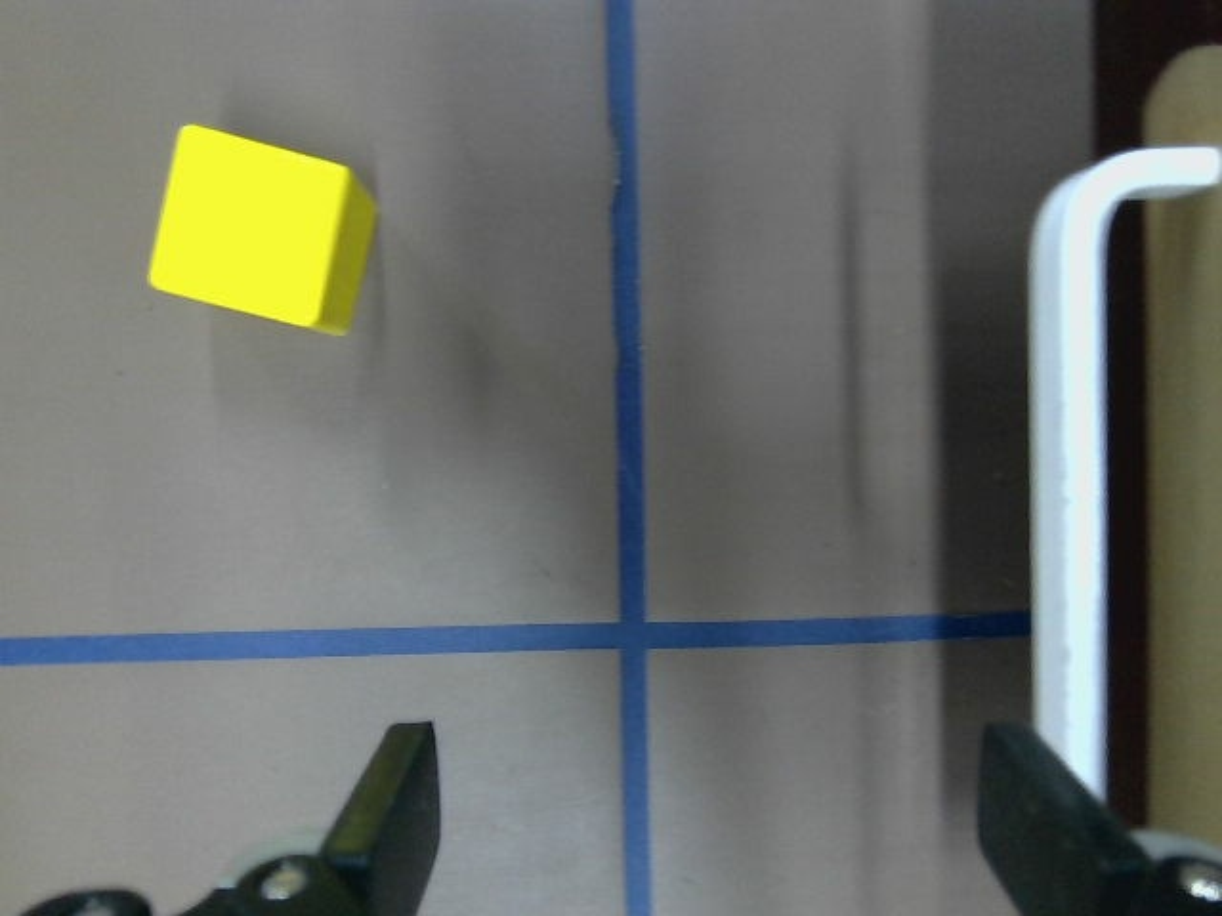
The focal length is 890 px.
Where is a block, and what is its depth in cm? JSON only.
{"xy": [264, 229], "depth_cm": 25.3}
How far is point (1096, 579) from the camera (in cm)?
17.3
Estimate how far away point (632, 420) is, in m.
0.323
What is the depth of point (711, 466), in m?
0.328
